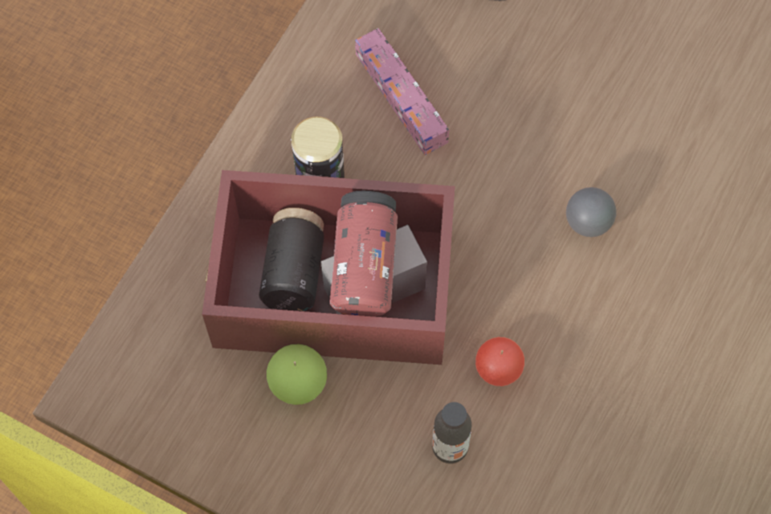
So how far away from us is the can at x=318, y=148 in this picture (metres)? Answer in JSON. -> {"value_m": 1.95}
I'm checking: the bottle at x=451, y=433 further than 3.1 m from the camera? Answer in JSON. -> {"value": false}
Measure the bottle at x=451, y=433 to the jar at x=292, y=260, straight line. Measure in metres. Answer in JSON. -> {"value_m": 0.31}
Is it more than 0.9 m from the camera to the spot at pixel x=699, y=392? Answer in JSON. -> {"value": true}
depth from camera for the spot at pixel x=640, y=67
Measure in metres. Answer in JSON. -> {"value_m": 2.14}
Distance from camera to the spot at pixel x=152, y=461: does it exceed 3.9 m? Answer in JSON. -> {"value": false}
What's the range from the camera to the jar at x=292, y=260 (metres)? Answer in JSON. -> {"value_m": 1.93}
